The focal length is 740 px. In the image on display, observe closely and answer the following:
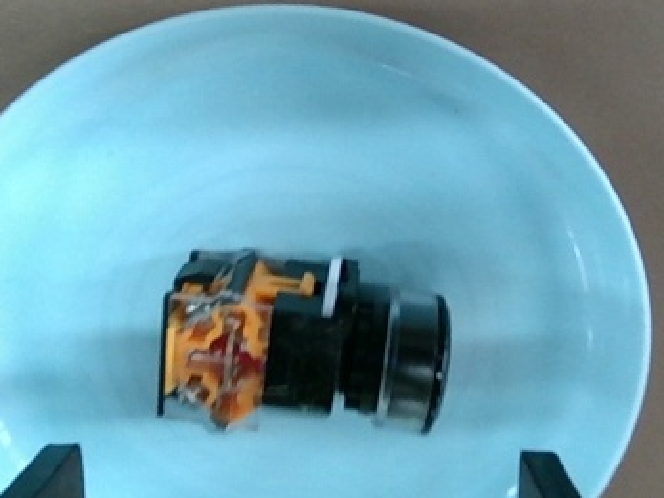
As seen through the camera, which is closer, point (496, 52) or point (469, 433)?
point (496, 52)

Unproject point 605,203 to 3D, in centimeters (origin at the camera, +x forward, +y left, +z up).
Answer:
(17.8, -6.7, 1.1)

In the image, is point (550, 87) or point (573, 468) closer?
point (550, 87)

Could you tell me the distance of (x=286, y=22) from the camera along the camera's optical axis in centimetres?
16.4

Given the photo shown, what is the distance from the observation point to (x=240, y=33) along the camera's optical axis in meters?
0.17

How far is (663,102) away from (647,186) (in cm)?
2.3

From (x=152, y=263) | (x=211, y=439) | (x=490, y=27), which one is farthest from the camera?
(x=211, y=439)

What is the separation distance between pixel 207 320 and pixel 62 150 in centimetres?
5.5

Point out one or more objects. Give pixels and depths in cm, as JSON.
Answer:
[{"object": "orange switch", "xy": [295, 357], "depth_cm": 17.7}]

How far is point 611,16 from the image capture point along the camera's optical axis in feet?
0.58

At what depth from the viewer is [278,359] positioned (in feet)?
0.58

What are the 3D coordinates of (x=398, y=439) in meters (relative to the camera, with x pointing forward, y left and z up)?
(0.220, -0.020, -0.055)

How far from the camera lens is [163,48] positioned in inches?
6.57

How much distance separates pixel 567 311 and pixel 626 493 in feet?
0.24

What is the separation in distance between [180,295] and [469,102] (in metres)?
0.08

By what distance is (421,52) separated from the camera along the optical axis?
0.17 metres

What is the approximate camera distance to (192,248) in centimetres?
19.7

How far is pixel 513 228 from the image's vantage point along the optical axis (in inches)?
7.59
